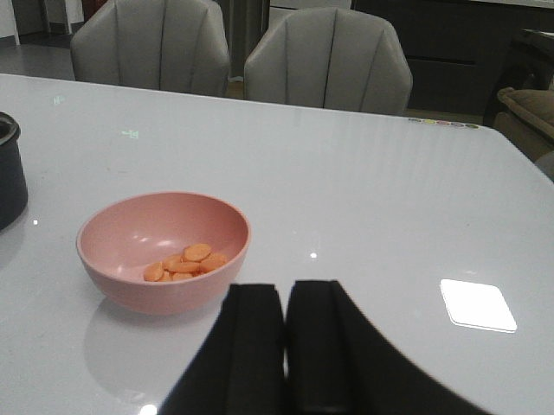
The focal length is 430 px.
Let me know the depth of the spot at (412, 236). (in centimetres) Leave out the unit.
48.0
What's the camera depth reading for the spot at (123, 260), in centimetres? Leave out the unit.
37.5
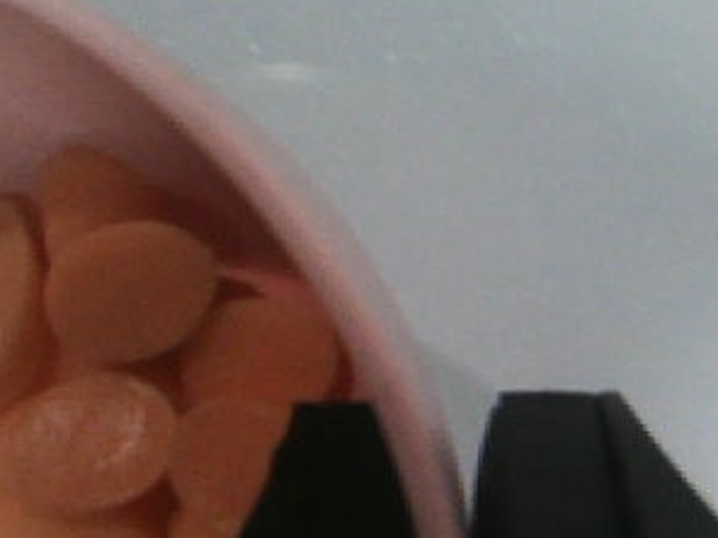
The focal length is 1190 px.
Let me know the depth of the spot at (656, 56). (in centimetres) Leave out the unit.
17.8
What's the camera depth reading for the spot at (711, 495), in centimetres? Leave out the unit.
18.4
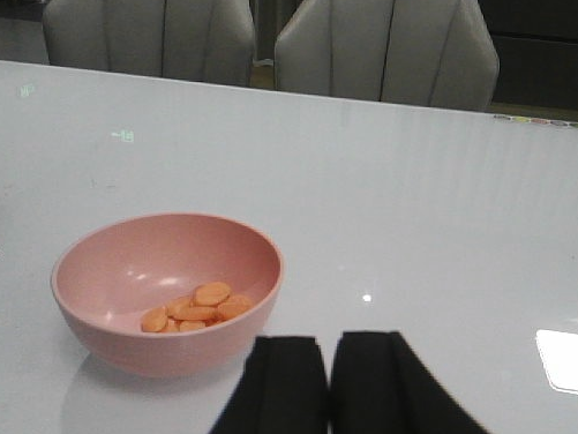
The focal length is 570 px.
Let me know the depth of the spot at (98, 58). (in centimetres) Leave out the unit.
136.9
What's the camera depth reading for the spot at (218, 189), in centimetres? Leave out the unit.
58.3
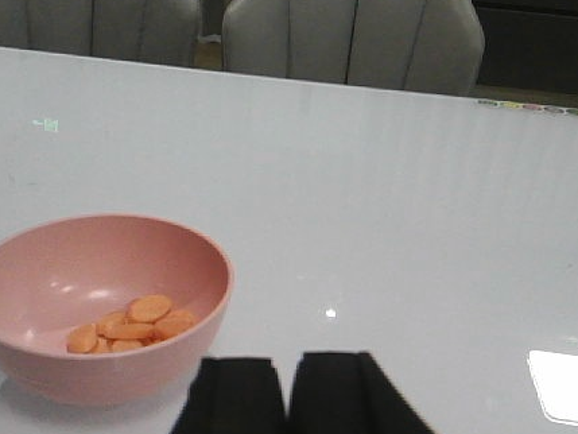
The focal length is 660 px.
Let me know the depth of the spot at (279, 353). (in centimetres) Leave out the unit.
39.2
What's the camera depth reading for the spot at (452, 157), in centimetres? Leave out the unit.
70.0
